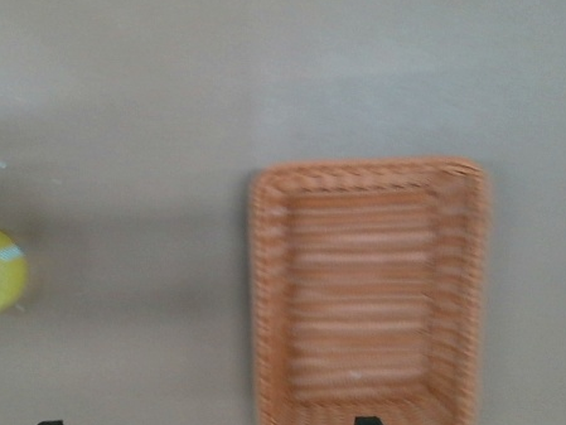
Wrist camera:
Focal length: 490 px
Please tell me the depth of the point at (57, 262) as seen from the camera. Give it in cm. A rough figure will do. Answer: 59 centimetres.
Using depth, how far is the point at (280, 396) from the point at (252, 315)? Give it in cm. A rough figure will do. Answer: 10 centimetres.
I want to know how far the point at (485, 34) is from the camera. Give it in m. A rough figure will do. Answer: 0.56 metres.
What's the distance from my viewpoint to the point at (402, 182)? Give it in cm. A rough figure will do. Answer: 56 centimetres.
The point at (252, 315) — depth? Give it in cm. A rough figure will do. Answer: 59 centimetres.
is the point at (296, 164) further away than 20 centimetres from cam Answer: Yes.
